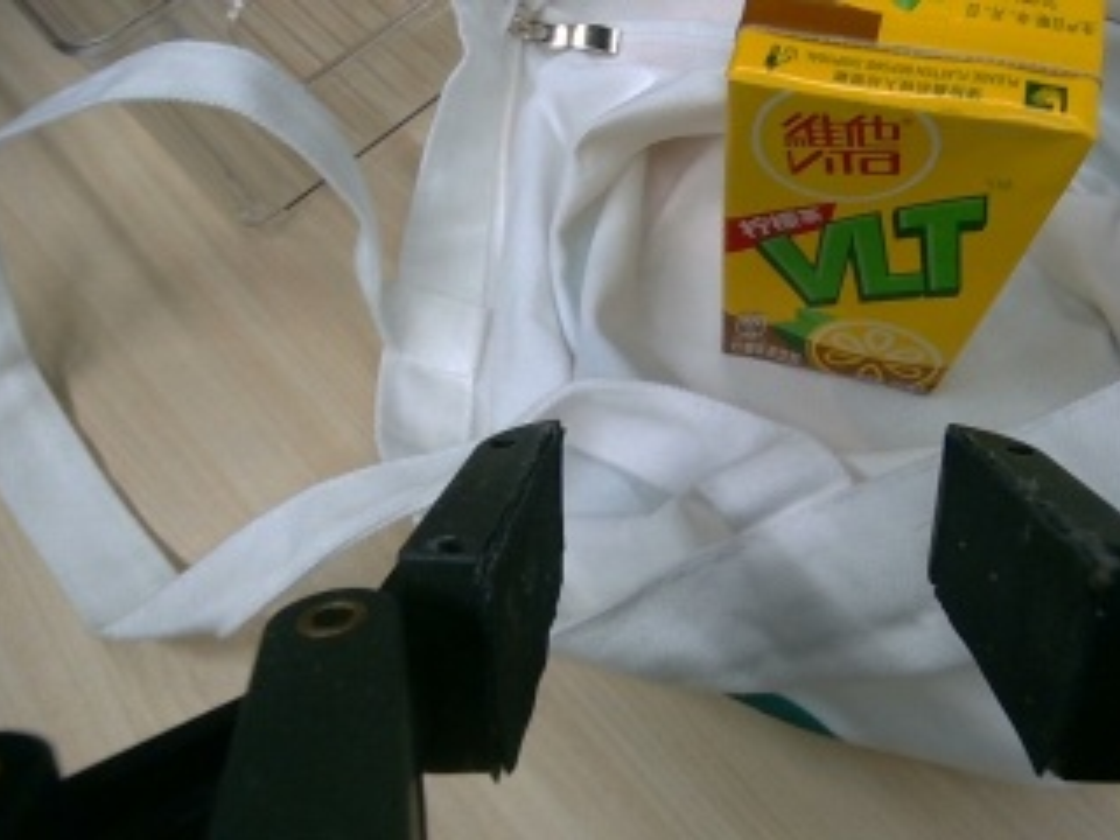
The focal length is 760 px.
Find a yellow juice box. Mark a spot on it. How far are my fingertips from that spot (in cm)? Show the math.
Where the fingertips would meet: pixel (734, 464), depth ≈ 11.2 cm
Yellow juice box: pixel (915, 103), depth ≈ 12.9 cm
Forward = object depth − fingertip depth = 12.9 − 11.2 = 1.7 cm
Right of the fingertips ≈ 3.2 cm
Down from the fingertips ≈ -6.0 cm
Distance = √(forward² + right² + down²) = √(1.7² + 3.2² + (-6.0)²) = 7.0 cm
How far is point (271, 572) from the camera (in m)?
0.18
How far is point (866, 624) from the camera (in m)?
0.13
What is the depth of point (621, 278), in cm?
21.3
